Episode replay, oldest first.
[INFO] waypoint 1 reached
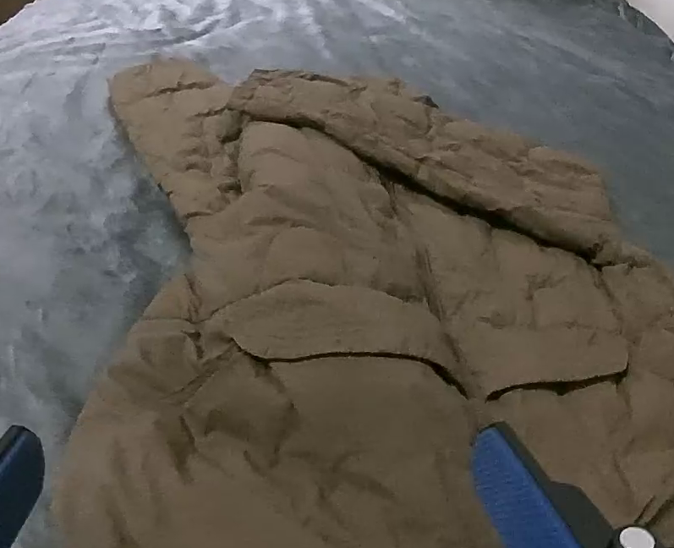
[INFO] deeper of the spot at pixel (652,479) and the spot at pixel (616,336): the spot at pixel (616,336)
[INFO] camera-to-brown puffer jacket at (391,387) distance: 0.279 m
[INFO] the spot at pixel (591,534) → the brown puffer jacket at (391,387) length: 0.206 m
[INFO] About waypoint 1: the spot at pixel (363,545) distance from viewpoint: 0.217 m
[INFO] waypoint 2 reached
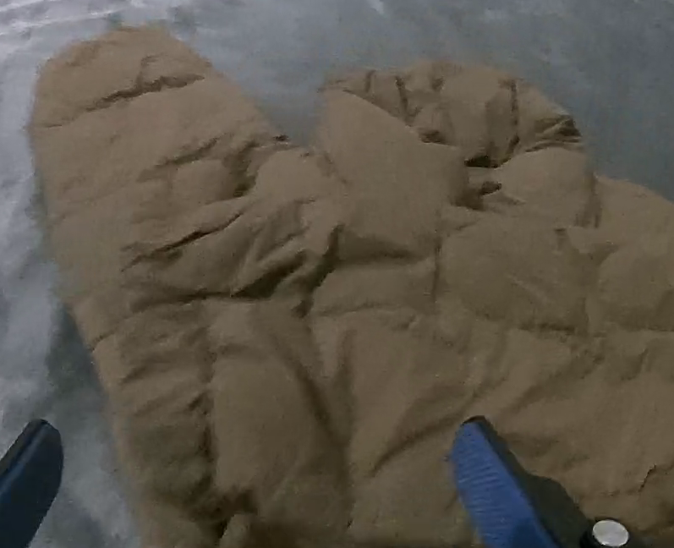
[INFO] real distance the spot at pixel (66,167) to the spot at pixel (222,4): 0.294 m
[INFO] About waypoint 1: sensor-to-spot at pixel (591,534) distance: 0.075 m
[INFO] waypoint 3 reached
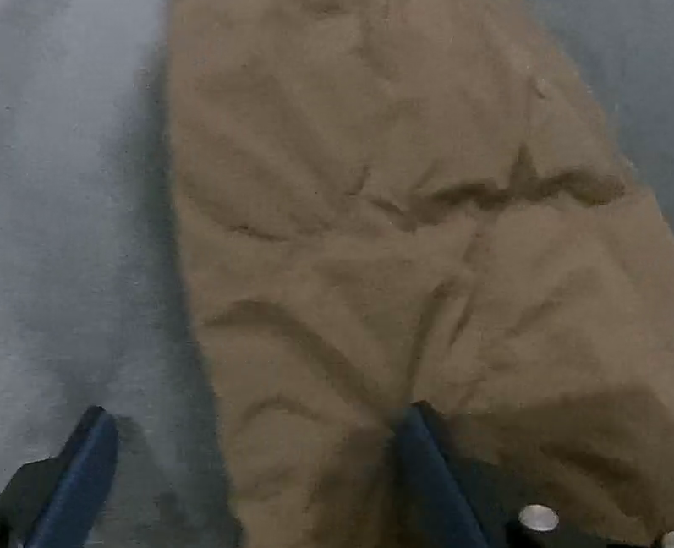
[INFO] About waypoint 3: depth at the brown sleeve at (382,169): 0.132 m
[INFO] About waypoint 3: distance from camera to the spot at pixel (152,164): 0.131 m
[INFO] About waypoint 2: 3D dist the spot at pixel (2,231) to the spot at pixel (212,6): 0.342 m
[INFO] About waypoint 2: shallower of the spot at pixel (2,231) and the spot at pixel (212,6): the spot at pixel (2,231)
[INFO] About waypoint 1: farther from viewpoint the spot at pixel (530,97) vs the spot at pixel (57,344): the spot at pixel (530,97)
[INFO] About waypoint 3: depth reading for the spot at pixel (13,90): 0.128 m
